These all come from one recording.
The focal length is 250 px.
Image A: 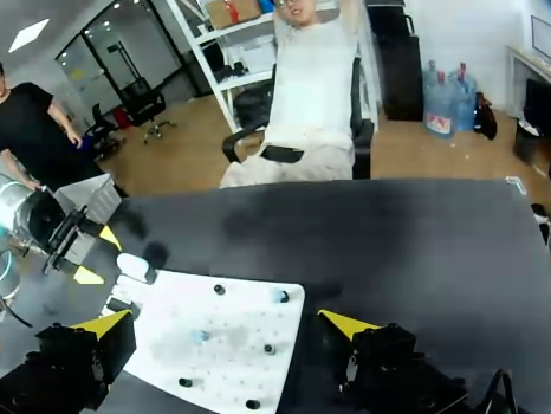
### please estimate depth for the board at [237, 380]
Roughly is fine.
about 21 cm

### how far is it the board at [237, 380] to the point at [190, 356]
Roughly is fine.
about 6 cm

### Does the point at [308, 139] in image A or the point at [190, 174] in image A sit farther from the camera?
the point at [190, 174] in image A

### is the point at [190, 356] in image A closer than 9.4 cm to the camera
no

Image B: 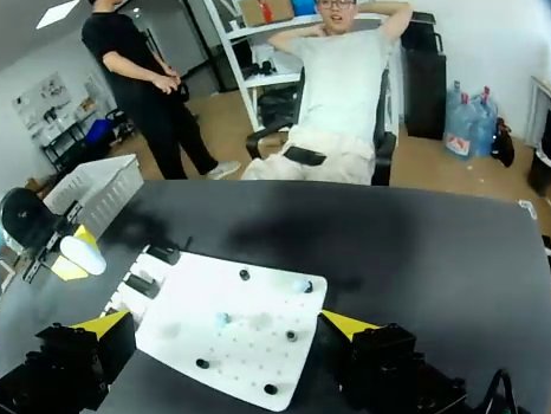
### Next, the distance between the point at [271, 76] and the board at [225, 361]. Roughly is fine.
about 182 cm

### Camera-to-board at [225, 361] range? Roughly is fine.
about 23 cm

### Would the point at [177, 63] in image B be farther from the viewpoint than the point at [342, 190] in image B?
yes

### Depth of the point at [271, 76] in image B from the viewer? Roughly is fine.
about 166 cm

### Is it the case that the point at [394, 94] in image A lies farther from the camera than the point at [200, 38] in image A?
yes

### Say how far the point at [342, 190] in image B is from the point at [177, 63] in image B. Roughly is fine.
about 434 cm

